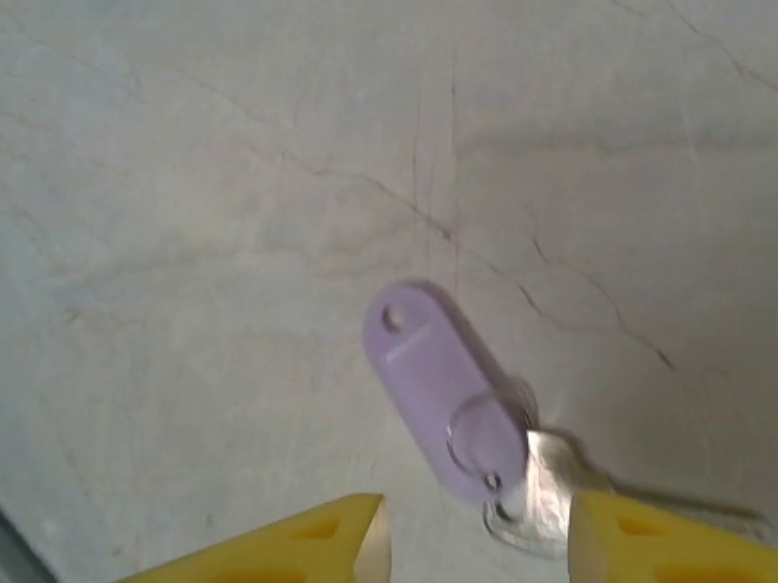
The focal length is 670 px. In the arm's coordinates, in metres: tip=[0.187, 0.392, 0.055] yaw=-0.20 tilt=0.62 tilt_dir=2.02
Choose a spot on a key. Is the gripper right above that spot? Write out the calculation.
Key: pixel (440, 388)
Going straight down, the gripper lands at: (559, 458)
Error right in the image ≈ -0.026 m
Error up in the image ≈ 0.012 m
Image right, in the arm's axes = (cos(yaw), sin(yaw)) = (cos(-0.20), sin(-0.20)) = (0.980, -0.199)
Image up, in the arm's axes = (-sin(yaw), cos(yaw)) = (0.199, 0.980)
Move = error right · image right + error up · image up = -0.026 · (0.980, -0.199) + 0.012 · (0.199, 0.980) = (-0.023, 0.017) m
Goal = tip + move = (0.187, 0.392) + (-0.023, 0.017) = (0.164, 0.409) m
Length of the move = √((-0.023)² + 0.017²) = 0.029 m
Lined up (within 0.02 m)? 0.029 ≥ 0.02, so no
